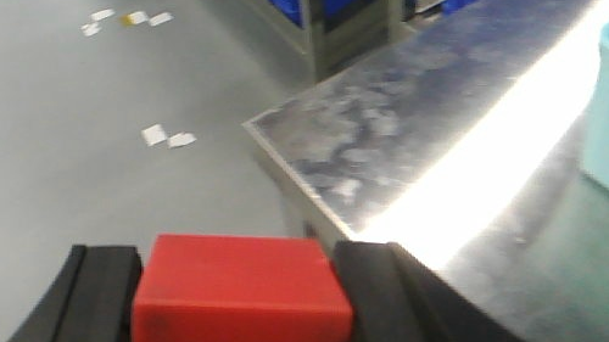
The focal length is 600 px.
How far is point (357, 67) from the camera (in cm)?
47.5
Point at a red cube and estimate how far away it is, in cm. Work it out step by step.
Position in the image: (242, 321)
Opposite edges: (133, 333), (351, 333)
Size in pixels = 351 - 133 = 218 px
Real size ≈ 3.3 cm
Depth = focal length * real size / size in pixels = 600 * 3.3 / 218 = 9.1 cm
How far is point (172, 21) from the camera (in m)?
2.04
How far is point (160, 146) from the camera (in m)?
1.57
